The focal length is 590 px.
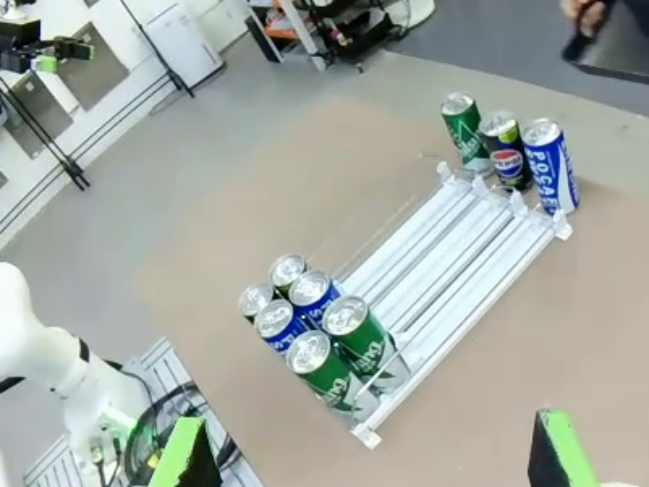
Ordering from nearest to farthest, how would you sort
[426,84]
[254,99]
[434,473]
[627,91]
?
[434,473] < [627,91] < [426,84] < [254,99]

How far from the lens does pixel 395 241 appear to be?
0.857m

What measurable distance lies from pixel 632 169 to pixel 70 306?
2.810 meters

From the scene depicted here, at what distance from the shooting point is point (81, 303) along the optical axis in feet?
9.794

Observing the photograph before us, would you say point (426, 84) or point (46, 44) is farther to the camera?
point (426, 84)

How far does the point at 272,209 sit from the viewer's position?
3.536ft

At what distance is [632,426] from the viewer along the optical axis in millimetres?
522

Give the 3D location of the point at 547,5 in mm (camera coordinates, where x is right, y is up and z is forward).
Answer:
(1172, 1284, 2813)

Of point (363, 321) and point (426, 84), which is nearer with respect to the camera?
point (363, 321)

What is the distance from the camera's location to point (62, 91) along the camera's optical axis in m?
3.985

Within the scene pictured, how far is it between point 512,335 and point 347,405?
211mm

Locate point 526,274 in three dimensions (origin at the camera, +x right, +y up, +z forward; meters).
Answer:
(0.255, -0.039, 0.713)

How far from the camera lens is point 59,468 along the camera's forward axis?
1.111 m

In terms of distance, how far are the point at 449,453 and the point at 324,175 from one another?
1.965 feet

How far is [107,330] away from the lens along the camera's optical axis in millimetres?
2702

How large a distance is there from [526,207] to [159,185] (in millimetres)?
2952

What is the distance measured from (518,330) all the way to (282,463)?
13.18 inches

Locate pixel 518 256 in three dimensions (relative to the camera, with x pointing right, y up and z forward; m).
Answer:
(0.249, -0.017, 0.728)

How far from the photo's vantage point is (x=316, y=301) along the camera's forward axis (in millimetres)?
659

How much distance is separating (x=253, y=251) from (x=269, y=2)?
2.890 metres

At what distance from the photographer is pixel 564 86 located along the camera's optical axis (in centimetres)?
231.6

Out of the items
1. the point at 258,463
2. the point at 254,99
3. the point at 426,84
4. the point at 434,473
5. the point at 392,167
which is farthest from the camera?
the point at 254,99

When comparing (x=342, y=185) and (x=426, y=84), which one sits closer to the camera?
(x=342, y=185)
